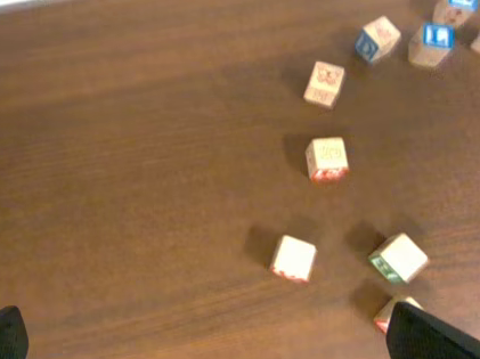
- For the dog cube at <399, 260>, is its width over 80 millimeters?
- No
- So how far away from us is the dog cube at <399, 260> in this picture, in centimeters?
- Maybe 32.4 centimeters.
